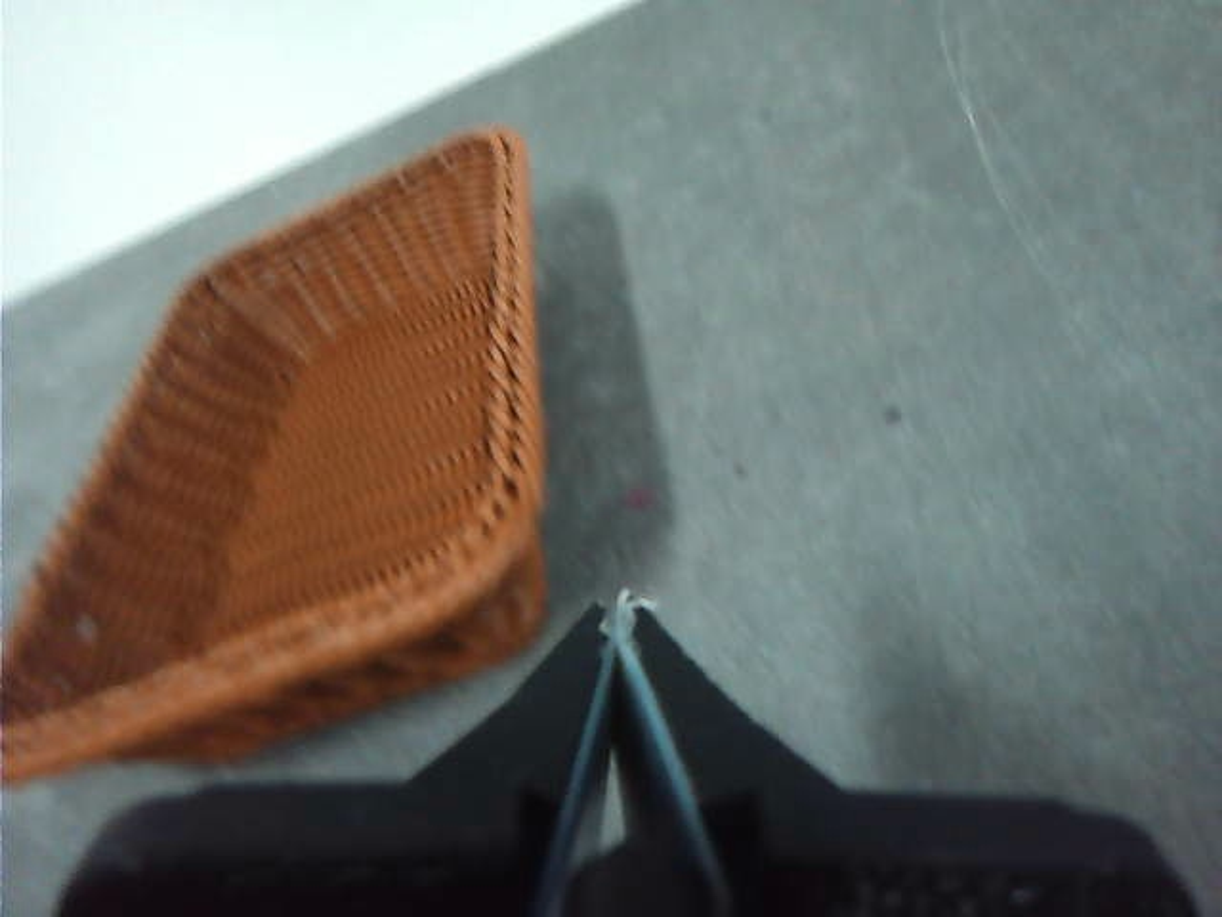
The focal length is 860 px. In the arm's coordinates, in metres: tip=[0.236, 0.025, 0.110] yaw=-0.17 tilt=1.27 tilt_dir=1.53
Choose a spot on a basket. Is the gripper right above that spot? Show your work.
Basket: at (287, 480)
Where the gripper would land: (798, 904)
Error right in the image ≈ -0.196 m
Error up in the image ≈ 0.200 m
Image right, in the arm's axes = (cos(yaw), sin(yaw)) = (cos(-0.17), sin(-0.17)) = (0.986, -0.169)
Image up, in the arm's axes = (-sin(yaw), cos(yaw)) = (0.169, 0.986)
Move = error right * image right + error up * image up = -0.196 * (0.986, -0.169) + 0.200 * (0.169, 0.986) = (-0.159, 0.230) m
Goal = tip + move = (0.236, 0.025) + (-0.159, 0.230) = (0.077, 0.255) m
Length of the move = sqrt((-0.159)^2 + 0.230^2) = 0.280 m
Lined up (within 0.02 m)? 0.280 >= 0.02, so no
